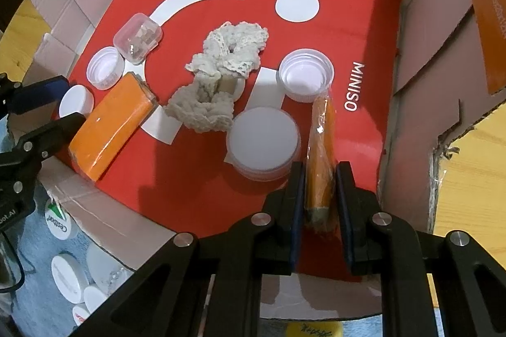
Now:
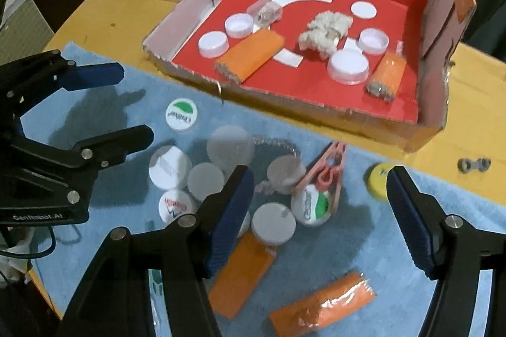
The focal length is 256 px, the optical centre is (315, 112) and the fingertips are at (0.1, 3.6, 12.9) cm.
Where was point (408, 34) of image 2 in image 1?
[373, 46]
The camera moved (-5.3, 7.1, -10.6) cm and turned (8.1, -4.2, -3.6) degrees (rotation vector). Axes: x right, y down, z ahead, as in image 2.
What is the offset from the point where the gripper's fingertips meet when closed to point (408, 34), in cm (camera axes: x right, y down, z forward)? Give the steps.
Same point in image 1: (373, 46)
Lens distortion: too large to triangulate
Depth ≈ 26.8 cm
Right of the camera ≈ 10.6 cm
Down from the camera ≈ -8.9 cm
From the fingertips = (right, down, depth) - fingertips = (10.6, -8.9, 26.8) - (0.1, 3.6, 12.9) = (10.5, -12.5, 13.9) cm
Between the fingers? no
